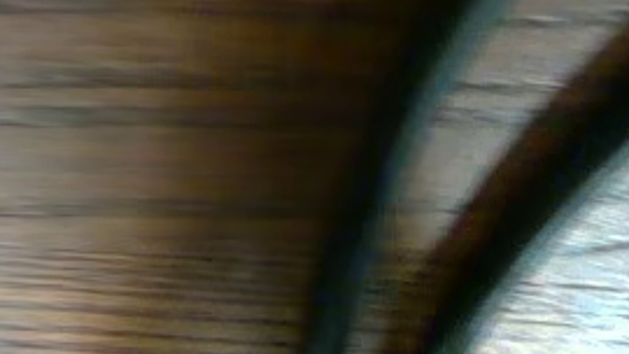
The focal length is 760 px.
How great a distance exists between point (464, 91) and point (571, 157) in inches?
0.55

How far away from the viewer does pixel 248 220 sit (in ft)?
0.263

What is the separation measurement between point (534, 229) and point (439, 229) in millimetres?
10

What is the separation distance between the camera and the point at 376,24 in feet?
0.230

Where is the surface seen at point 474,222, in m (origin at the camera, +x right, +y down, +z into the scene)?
(0.017, 0.005, 0.082)

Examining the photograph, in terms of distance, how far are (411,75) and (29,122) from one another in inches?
1.46

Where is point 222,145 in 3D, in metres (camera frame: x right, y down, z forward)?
(-0.009, -0.003, 0.075)

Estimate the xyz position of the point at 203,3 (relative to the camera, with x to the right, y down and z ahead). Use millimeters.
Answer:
(-10, -16, 68)

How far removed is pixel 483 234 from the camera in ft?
0.272

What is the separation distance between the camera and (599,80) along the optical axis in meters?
0.075

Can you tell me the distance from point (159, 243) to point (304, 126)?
2.1 cm

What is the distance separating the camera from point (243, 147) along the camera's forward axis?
7.6 cm

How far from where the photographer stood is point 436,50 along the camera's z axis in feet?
0.230

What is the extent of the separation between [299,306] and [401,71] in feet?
0.099

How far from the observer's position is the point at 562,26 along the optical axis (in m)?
0.072

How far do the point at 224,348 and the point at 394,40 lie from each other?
0.041 meters

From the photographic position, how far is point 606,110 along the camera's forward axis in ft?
0.250

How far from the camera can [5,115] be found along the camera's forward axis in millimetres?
73
